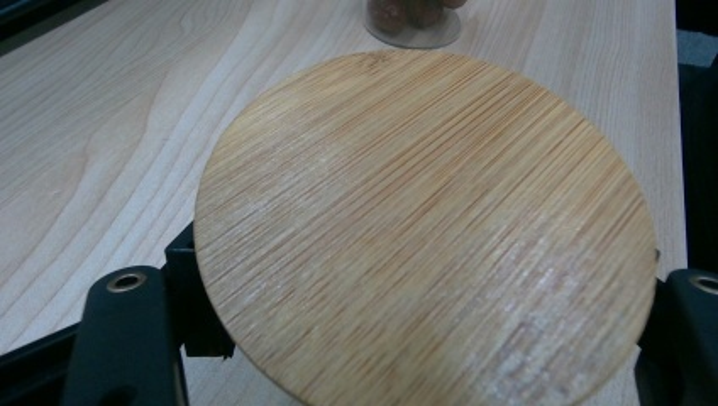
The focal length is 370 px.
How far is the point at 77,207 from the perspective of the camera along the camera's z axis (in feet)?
0.588

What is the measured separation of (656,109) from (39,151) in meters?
0.382

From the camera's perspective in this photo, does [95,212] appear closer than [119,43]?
Yes

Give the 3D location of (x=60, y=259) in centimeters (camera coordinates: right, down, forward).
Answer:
(-13.5, 2.5, 16.5)

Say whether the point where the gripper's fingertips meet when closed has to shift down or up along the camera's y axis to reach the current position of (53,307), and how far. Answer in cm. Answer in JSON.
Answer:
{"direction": "down", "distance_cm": 3.6}

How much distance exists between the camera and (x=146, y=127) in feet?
0.699

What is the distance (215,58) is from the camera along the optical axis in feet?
0.838

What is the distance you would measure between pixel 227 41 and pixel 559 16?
0.878 feet

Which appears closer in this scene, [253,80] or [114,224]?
[114,224]

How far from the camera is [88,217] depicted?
0.580 feet

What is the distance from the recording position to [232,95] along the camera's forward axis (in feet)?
0.768

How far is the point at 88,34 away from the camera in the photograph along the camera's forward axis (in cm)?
26.6

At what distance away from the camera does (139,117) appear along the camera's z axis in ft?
0.715

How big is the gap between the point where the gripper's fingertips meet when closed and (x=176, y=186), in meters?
0.129

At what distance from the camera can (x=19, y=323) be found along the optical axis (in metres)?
0.149

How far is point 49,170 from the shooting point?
191mm

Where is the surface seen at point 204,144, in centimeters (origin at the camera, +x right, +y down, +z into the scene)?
(-8.8, -3.3, 20.7)

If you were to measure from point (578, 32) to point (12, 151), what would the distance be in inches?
15.43

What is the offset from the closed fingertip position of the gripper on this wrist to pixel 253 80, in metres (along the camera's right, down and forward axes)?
(-0.080, -0.089, 0.130)

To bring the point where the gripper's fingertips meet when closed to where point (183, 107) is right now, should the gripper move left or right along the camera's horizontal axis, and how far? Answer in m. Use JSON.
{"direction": "left", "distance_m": 0.117}

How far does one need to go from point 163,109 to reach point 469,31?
230 millimetres

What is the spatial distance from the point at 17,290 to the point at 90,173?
64mm

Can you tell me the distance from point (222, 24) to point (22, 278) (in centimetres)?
21.2

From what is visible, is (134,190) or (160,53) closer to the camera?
(134,190)

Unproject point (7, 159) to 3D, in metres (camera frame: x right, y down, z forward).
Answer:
(-0.189, -0.023, 0.196)
